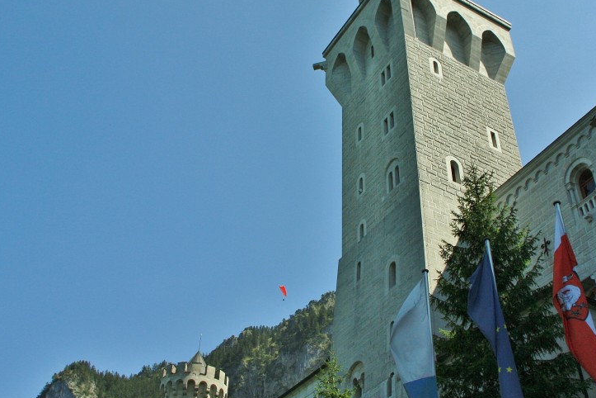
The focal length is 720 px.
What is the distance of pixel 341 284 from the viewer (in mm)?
24588

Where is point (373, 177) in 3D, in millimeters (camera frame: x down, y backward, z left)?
(-778, -25528, -2698)

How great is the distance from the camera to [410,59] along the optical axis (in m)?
26.7

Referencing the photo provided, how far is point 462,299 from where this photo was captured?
45.1 ft

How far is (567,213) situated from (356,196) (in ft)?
28.4

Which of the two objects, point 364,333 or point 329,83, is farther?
point 329,83

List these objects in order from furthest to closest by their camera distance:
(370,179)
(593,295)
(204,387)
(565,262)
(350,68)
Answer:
1. (204,387)
2. (350,68)
3. (370,179)
4. (593,295)
5. (565,262)

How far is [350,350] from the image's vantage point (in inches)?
880

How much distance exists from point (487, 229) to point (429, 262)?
634 cm

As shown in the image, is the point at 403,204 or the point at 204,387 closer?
the point at 403,204

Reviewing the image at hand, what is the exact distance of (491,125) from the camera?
26.9 meters

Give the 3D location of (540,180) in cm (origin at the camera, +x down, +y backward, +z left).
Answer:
(-54, -2098, -710)

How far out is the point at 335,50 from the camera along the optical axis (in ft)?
106

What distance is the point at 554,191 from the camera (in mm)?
20267

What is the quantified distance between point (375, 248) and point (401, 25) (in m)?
9.68

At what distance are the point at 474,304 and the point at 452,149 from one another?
12968 millimetres

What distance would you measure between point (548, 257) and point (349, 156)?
10633 millimetres

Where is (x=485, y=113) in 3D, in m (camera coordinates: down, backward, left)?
(-3.27, -27.39, -7.20)

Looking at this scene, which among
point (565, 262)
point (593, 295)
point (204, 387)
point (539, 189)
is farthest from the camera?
point (204, 387)

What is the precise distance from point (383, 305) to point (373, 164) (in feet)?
20.3

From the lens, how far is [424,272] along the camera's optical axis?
12.6m

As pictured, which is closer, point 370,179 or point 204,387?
point 370,179

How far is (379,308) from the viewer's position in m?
21.7
